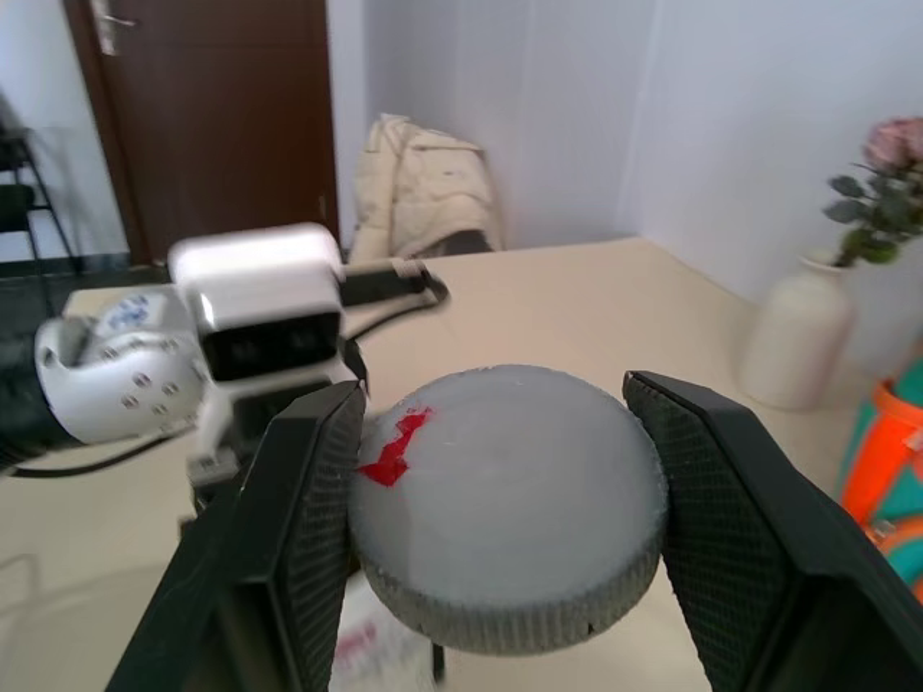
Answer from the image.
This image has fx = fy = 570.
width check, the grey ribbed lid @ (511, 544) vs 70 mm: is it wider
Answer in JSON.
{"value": false}
